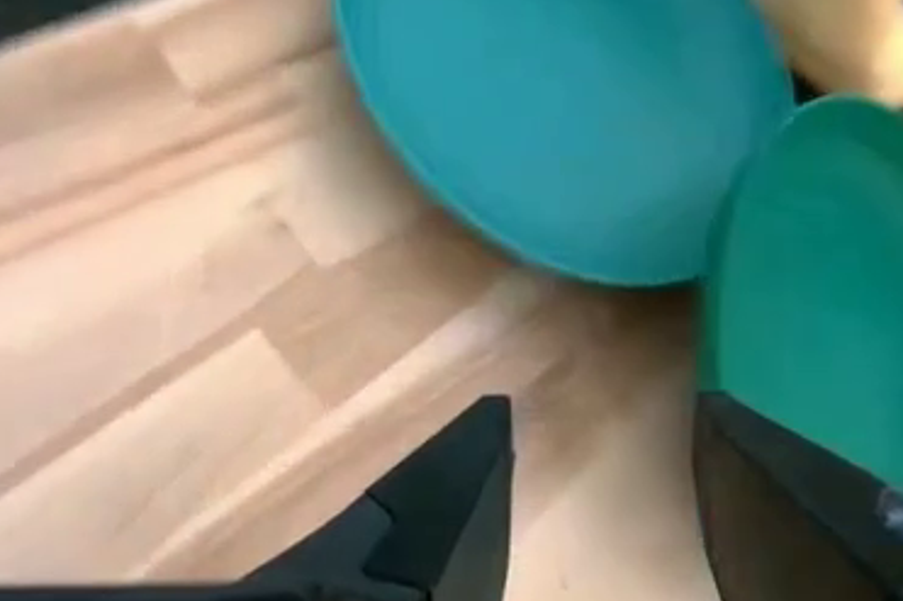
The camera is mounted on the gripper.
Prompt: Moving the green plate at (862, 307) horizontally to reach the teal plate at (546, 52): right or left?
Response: Left.

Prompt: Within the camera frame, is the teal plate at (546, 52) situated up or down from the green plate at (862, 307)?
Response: Up.

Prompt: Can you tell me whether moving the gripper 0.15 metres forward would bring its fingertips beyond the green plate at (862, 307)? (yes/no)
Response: No.

